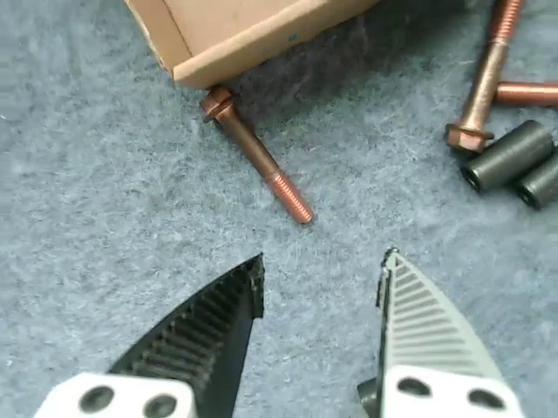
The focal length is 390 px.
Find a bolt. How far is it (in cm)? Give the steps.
Pixel: (257, 166)
Endpoints: (209, 92), (311, 220)
Size in pixels = sqrt((311 - 209)**2 + (220 - 92)**2) = 164 px
Actual size ~ 7.5 cm
Depth = focal length * actual size / size in pixels = 390 * 7.5 / 164 = 17.8 cm
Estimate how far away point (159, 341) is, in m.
0.09
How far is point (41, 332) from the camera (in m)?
0.22
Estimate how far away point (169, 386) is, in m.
0.08
